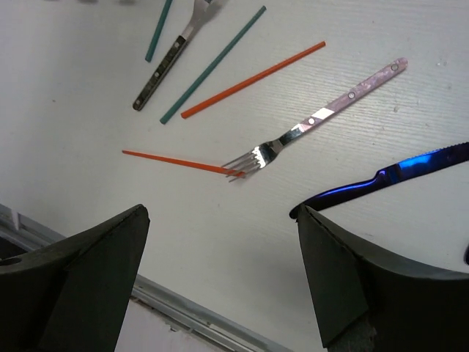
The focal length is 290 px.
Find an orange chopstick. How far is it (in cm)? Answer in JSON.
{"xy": [281, 65], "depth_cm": 32.0}
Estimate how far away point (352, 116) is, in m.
0.296
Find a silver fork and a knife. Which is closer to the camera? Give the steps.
Silver fork: at (256, 159), depth: about 33.4 cm
Knife: at (423, 164), depth: about 27.1 cm
Comparison: 27.1 < 33.4
Closer: knife
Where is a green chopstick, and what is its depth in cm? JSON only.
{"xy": [201, 78], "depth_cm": 35.6}
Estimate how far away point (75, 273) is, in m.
0.082
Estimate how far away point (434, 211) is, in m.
0.271
